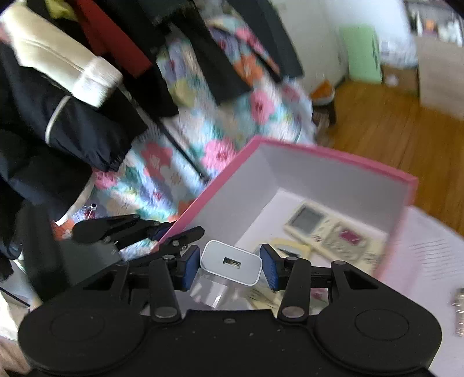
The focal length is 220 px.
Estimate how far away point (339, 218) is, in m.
0.245
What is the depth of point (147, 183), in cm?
78.0
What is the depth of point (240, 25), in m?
0.678
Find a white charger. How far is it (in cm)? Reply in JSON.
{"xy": [229, 262], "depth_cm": 13.1}
